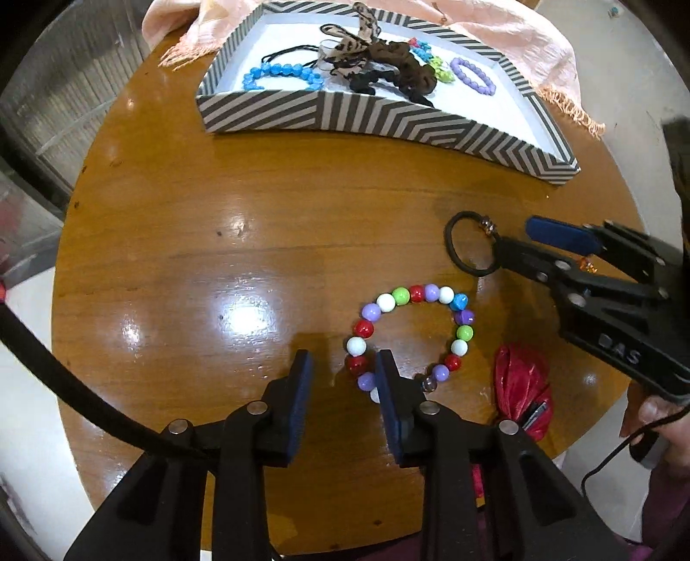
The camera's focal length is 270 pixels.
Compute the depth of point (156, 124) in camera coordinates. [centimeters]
14.7cm.

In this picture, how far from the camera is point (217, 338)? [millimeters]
124mm.

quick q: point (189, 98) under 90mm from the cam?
Nope.

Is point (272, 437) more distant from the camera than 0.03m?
Yep.

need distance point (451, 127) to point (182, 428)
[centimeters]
21.7cm.

